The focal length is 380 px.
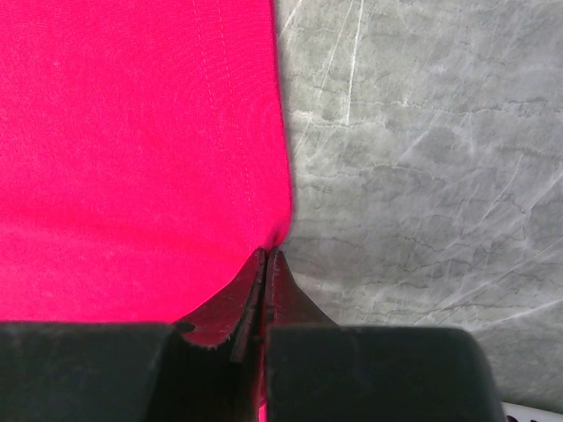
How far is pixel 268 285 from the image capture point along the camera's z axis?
0.104 metres

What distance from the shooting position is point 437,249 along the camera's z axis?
0.142 meters

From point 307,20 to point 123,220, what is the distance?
10.0cm

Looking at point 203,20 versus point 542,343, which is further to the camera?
point 542,343

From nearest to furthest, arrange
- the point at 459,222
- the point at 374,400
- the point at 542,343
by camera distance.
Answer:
the point at 374,400, the point at 459,222, the point at 542,343

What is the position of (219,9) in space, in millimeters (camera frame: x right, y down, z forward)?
(-17, -57, 104)

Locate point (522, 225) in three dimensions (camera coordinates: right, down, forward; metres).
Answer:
(0.087, 0.005, 0.133)

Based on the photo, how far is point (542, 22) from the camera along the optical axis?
10.0cm

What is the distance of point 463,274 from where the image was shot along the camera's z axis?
0.147 meters

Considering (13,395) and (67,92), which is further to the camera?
(67,92)

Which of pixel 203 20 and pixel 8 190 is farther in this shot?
pixel 8 190

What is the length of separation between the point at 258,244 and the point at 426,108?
0.077 metres

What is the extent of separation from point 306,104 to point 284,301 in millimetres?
62

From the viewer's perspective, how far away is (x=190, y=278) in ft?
0.530

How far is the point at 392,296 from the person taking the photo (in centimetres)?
15.7

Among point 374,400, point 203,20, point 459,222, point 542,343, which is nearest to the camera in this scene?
point 374,400

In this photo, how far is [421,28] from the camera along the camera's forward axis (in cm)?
10.3

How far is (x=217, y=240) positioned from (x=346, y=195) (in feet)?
0.176

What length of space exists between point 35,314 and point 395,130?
191mm

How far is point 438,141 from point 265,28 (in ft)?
0.210

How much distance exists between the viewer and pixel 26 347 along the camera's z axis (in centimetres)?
3.3

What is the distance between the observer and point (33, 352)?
0.106ft

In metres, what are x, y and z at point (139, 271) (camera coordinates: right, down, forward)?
(-0.062, 0.026, 0.162)
